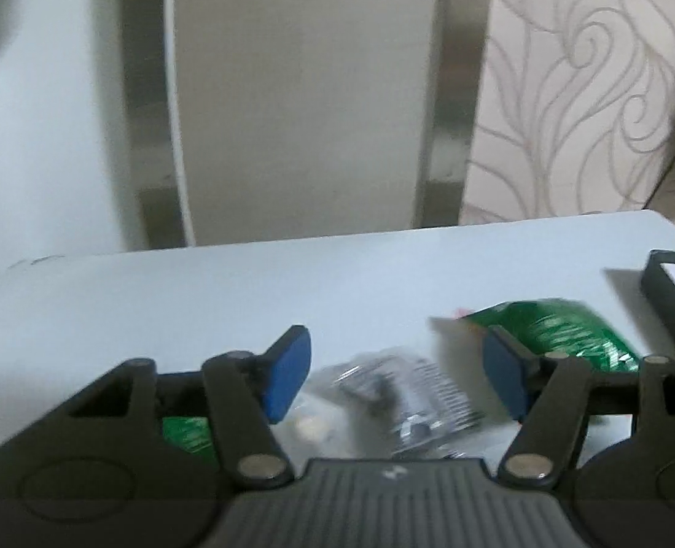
Relative to the camera, pixel x=450, y=368 sits at a depth of 31.1 centimetres.
The distance separating pixel x=50, y=165 and the white table at x=204, y=301 is roughly 30.8 centimetres.
Pixel x=93, y=275 appears at a camera distance of 38.3 centimetres.
